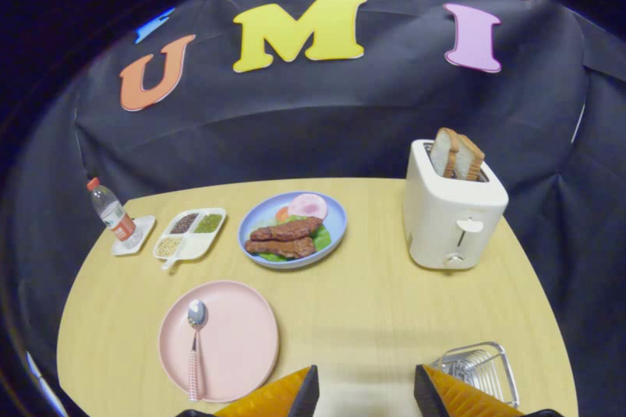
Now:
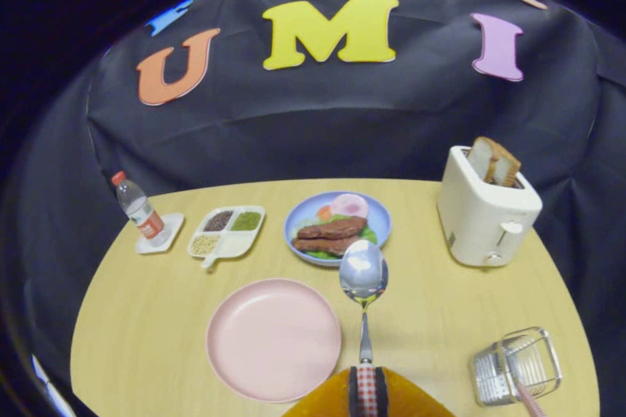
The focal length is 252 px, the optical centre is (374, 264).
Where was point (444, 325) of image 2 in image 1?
[394, 333]
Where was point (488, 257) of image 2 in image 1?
[448, 259]
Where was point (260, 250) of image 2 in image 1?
[218, 252]
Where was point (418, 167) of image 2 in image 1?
[393, 166]
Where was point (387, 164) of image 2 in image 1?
[358, 163]
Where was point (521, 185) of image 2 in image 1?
[486, 179]
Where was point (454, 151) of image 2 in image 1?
[415, 145]
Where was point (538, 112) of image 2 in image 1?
[519, 106]
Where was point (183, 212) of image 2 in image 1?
[155, 215]
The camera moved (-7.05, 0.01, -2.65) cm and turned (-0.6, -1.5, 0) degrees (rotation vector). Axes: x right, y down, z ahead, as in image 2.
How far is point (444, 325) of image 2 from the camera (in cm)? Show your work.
Match in image 1: (394, 333)
Lens distortion: too large to triangulate
Depth ≈ 36.7 cm
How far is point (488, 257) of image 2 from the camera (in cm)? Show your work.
Match in image 1: (448, 259)
Lens distortion: too large to triangulate
Depth ≈ 40.9 cm
